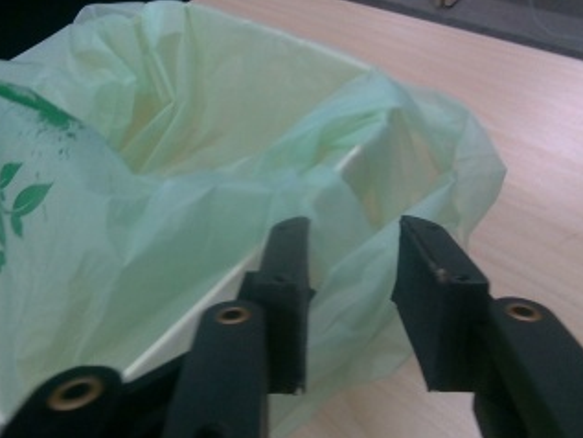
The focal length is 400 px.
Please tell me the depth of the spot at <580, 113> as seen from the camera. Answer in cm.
Roughly 30.4 cm from the viewpoint.
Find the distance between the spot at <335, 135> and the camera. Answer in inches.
The depth is 4.6 in.
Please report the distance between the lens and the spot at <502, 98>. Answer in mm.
Close to 329 mm.
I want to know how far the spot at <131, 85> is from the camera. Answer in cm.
The spot at <131, 85> sits about 21.1 cm away.
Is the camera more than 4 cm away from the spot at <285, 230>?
yes
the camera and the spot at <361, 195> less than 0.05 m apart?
no
